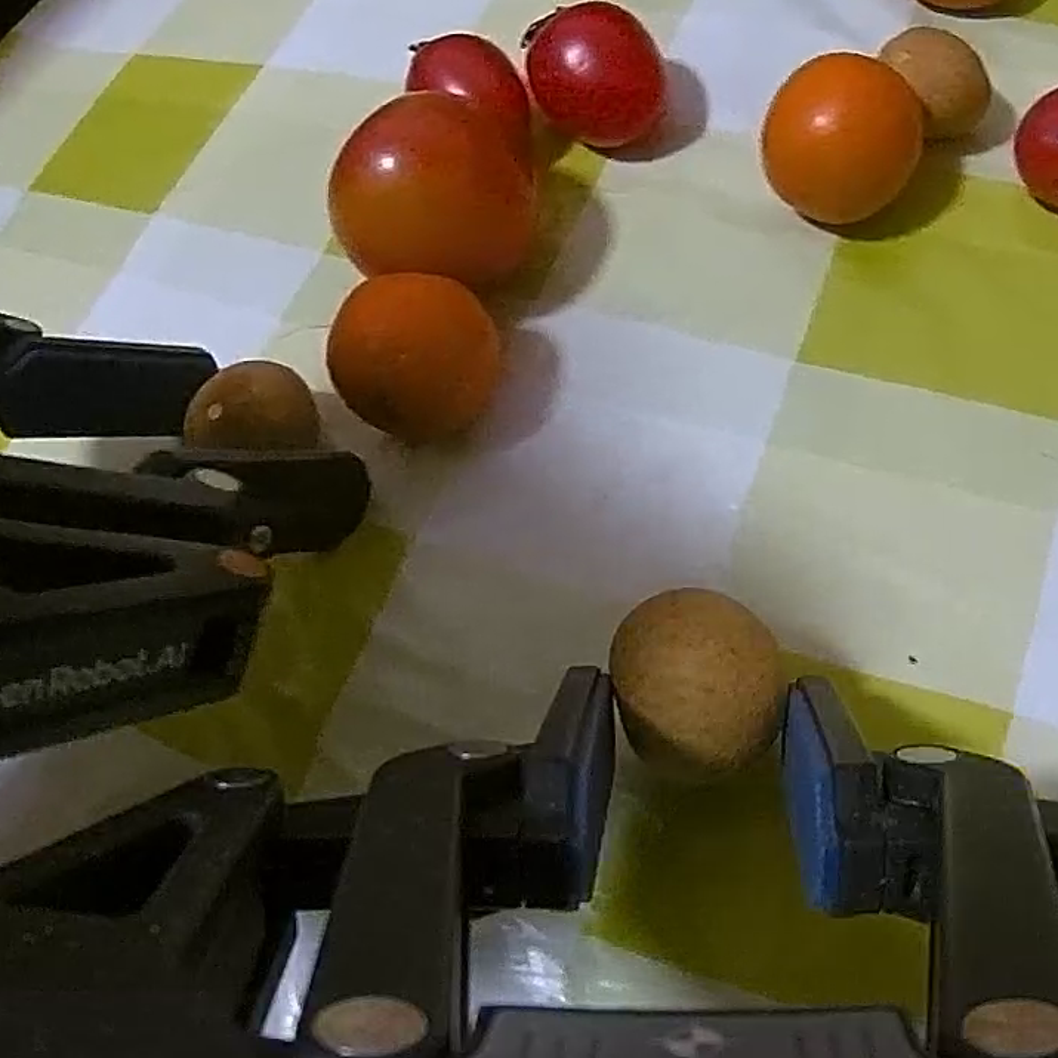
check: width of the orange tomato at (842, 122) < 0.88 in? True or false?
false
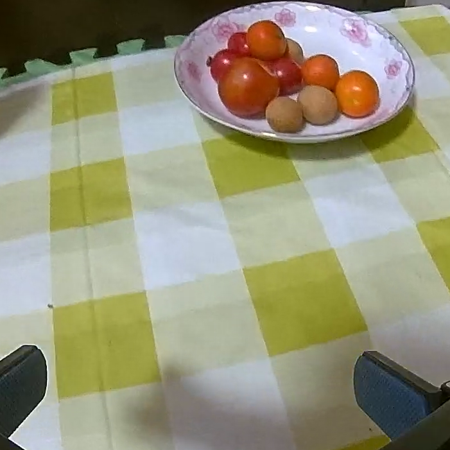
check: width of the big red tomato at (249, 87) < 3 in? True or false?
true
